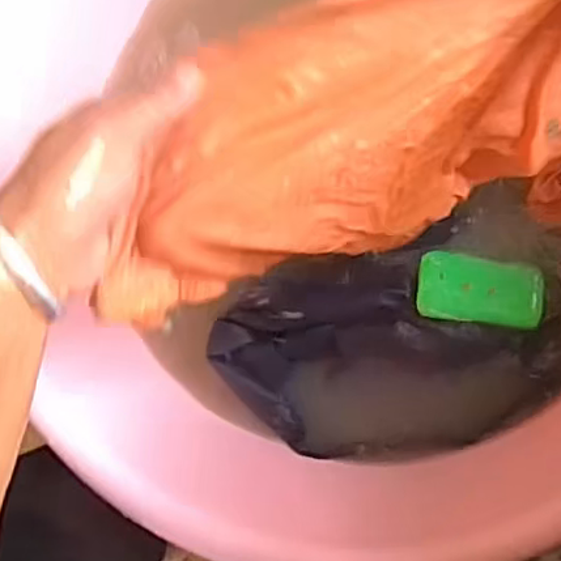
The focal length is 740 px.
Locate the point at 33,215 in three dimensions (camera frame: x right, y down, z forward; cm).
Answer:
(-10.1, -2.8, 32.8)

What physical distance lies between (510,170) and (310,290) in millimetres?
191

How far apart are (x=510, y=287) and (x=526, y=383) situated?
78 mm

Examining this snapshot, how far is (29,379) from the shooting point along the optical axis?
0.34 meters

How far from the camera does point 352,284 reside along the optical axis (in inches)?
23.58

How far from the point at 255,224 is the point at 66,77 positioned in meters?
0.32

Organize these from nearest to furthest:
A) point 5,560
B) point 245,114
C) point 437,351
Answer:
point 245,114 → point 5,560 → point 437,351

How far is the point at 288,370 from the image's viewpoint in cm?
62.4

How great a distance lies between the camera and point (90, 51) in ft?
2.07

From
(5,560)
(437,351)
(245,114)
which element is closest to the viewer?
(245,114)

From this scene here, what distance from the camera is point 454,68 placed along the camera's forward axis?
368mm

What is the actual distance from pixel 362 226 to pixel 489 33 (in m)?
0.14

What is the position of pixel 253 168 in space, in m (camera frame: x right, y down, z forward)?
(-0.012, -0.056, 0.369)

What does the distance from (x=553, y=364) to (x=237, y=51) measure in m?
0.36

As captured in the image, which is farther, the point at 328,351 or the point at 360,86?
the point at 328,351

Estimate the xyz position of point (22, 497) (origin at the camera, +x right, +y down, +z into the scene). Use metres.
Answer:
(-0.169, 0.145, 0.545)

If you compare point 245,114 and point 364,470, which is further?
point 364,470

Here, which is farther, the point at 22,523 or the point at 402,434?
the point at 402,434

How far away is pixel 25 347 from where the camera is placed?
0.34 metres

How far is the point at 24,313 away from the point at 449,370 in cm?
35.1

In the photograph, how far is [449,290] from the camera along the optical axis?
1.883 ft

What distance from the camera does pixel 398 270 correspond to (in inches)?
23.20

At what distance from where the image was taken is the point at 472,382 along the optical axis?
58.1 cm
